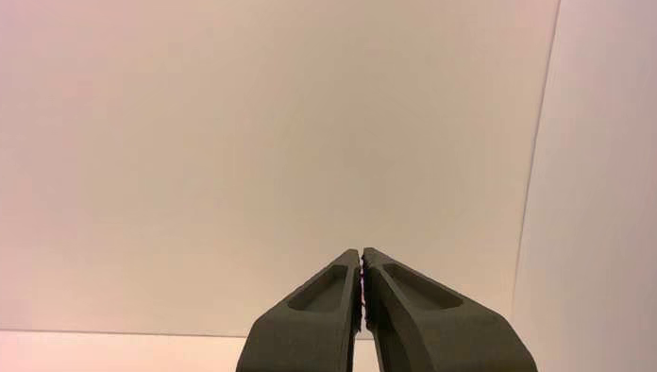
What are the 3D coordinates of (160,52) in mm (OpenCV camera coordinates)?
(-198, -158, 481)

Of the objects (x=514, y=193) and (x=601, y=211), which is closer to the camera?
(x=601, y=211)

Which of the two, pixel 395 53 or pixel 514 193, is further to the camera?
pixel 514 193

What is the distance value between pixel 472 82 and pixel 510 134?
83 mm

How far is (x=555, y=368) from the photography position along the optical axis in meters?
0.470

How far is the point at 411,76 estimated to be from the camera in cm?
47.5

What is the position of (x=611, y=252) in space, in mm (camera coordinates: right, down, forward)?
(283, 67, 390)

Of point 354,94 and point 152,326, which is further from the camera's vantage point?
point 152,326

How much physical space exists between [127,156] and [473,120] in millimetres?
439

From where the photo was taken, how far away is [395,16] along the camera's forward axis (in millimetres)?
455

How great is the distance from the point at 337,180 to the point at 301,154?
0.188 feet

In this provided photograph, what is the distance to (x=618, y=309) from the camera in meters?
0.383

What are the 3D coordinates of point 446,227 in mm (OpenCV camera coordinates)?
(159, 56, 536)

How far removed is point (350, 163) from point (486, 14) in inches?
9.12

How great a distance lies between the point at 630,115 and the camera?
36.6 cm

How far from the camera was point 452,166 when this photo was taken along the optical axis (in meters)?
0.509

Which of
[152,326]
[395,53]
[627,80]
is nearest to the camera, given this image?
[627,80]

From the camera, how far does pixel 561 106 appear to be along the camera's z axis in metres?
0.445

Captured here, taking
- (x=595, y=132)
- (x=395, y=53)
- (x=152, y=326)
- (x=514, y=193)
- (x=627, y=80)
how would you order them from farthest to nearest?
1. (x=152, y=326)
2. (x=514, y=193)
3. (x=395, y=53)
4. (x=595, y=132)
5. (x=627, y=80)

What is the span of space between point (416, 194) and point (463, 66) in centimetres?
16.7

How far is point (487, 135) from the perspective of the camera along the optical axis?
0.494 metres

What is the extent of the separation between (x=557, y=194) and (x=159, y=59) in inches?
19.50

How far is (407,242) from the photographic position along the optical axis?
546 mm
